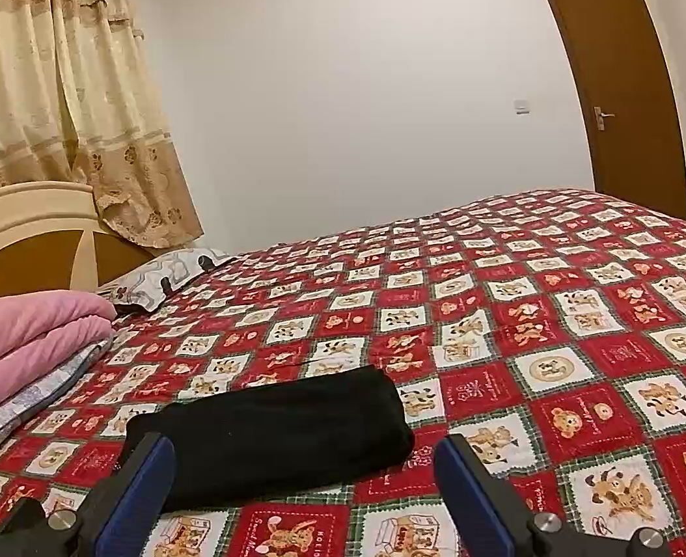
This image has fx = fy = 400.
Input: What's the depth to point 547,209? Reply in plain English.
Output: That's 112 cm.
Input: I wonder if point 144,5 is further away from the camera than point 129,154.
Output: Yes
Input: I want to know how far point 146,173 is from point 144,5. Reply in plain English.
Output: The distance is about 133 cm.
